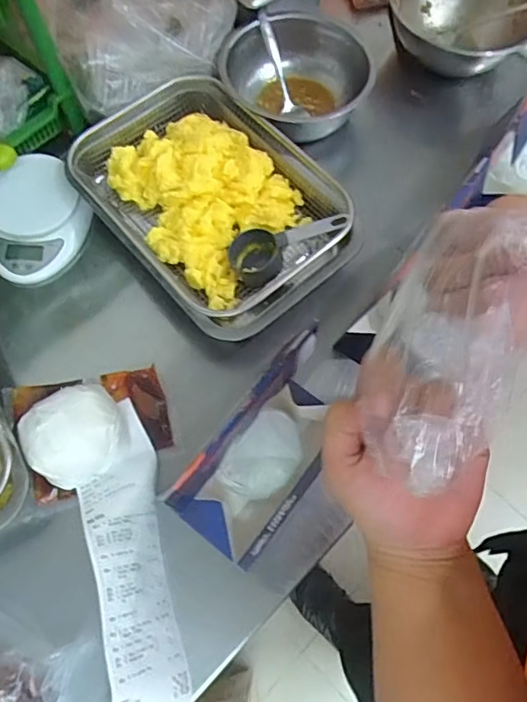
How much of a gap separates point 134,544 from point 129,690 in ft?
0.35

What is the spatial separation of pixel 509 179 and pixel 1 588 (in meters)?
0.67

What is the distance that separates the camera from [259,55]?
696 millimetres

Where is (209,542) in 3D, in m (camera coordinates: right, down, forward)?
(-0.051, 0.178, 0.505)

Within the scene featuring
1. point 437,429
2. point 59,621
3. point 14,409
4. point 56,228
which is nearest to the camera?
point 437,429

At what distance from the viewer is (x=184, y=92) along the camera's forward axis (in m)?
0.66

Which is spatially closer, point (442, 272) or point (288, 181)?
point (442, 272)

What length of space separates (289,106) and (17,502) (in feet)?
1.84

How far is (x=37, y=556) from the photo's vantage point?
0.49 m

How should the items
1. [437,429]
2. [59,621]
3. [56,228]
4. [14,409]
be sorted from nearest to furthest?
1. [437,429]
2. [59,621]
3. [14,409]
4. [56,228]

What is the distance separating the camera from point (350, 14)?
0.82m

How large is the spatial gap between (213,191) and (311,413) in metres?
0.28

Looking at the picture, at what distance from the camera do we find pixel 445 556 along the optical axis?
318 millimetres

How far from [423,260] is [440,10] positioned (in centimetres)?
66.6

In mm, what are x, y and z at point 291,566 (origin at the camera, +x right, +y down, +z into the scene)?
(26, 202, 510)

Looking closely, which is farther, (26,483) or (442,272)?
(26,483)

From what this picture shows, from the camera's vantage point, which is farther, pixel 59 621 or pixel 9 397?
pixel 9 397

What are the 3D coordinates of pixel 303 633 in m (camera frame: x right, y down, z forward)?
(0.091, 0.641, 1.235)

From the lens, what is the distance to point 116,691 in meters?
0.41

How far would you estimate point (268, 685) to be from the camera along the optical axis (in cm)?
123.8

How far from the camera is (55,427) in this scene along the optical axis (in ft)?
1.56

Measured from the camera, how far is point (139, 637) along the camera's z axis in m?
0.44

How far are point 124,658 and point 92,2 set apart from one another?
0.67m
